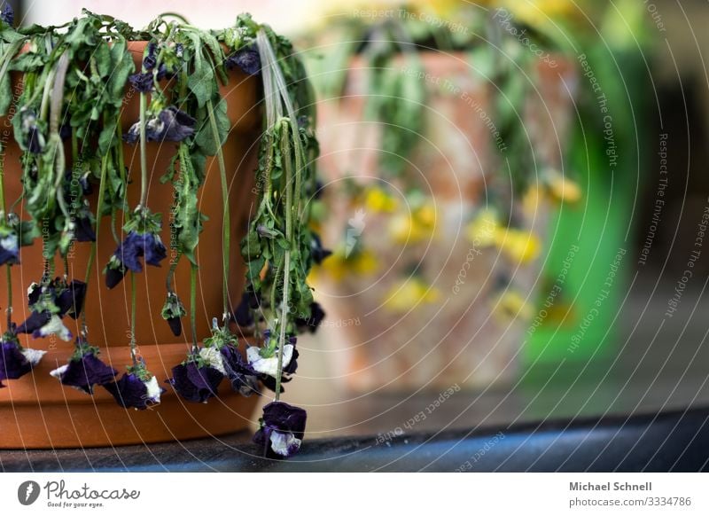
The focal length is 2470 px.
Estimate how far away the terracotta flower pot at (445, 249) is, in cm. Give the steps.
Endpoints: (450, 50), (450, 387)
Physical span ≈ 18.1 cm
Apparent span = 387 - 50 = 337 px
Depth = focal length · physical span / apparent span = 2470 · 18.1 / 337 = 132.7 cm
